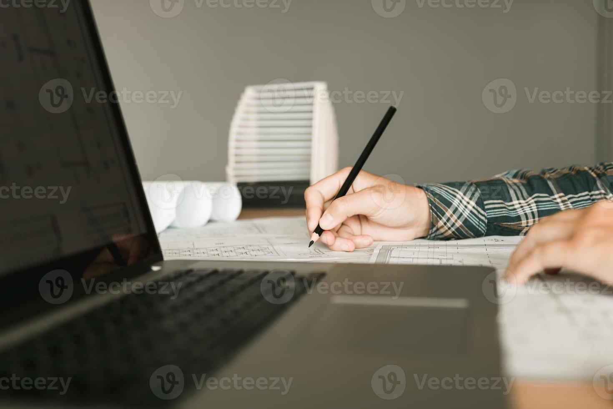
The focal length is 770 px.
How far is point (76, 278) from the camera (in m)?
0.505
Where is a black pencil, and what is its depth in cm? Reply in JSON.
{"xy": [358, 165], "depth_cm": 75.6}
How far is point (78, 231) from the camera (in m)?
0.515
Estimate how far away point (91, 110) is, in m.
0.552
